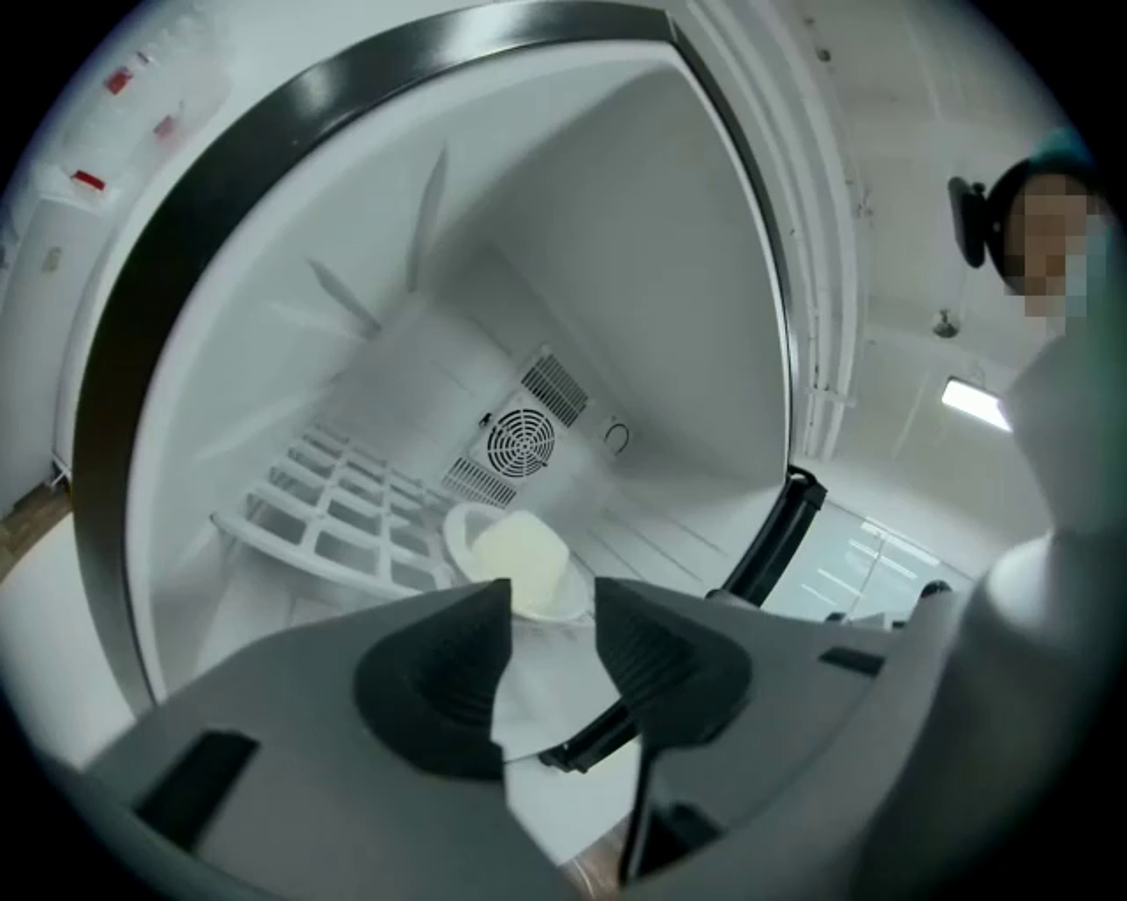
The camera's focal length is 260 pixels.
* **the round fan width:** 3.1 inches
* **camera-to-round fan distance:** 11.3 inches
